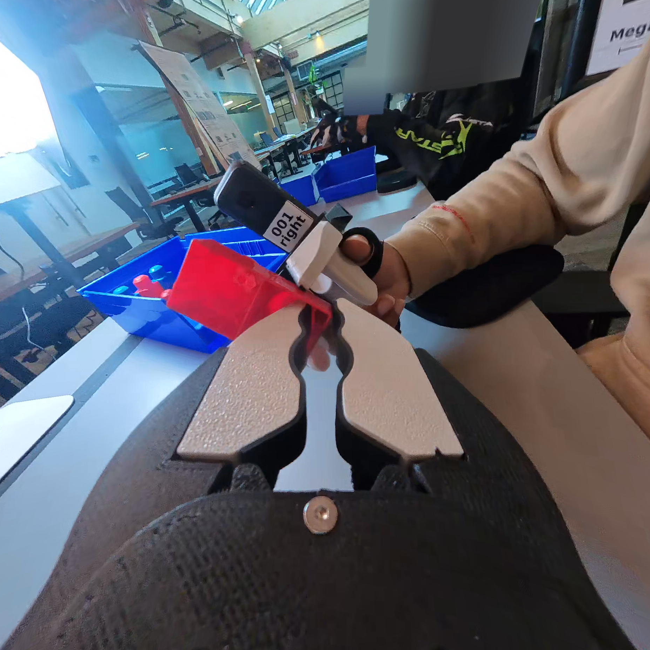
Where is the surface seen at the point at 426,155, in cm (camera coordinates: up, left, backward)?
(46.8, -27.8, -77.5)

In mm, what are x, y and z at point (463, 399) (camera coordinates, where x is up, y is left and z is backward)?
(-20, -38, -78)

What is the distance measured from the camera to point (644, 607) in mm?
129

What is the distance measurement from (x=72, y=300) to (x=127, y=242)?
1.703 ft

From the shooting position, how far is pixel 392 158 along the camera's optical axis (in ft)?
3.233

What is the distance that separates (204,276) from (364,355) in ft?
0.245

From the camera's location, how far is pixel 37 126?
48.0cm

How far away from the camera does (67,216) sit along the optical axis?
4308 mm

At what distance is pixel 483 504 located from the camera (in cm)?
5.6

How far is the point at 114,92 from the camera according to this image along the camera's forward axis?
4.800 m

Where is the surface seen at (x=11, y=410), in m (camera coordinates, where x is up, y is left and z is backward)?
(-0.127, 0.467, -0.417)

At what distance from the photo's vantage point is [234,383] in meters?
0.081

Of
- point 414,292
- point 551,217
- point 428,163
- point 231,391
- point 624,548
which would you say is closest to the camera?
point 231,391

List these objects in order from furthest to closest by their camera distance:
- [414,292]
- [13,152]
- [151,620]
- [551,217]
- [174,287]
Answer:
[13,152] → [551,217] → [414,292] → [174,287] → [151,620]

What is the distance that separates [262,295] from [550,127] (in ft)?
1.223

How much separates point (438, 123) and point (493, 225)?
73.0 cm

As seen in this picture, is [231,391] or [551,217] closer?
[231,391]

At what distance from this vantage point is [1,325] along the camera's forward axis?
157.7cm

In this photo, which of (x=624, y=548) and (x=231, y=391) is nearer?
(x=231, y=391)

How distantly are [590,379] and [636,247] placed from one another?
5.21 inches

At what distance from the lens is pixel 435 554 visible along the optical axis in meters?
0.046

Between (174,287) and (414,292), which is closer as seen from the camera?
(174,287)

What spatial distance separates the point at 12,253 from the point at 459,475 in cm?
554.7
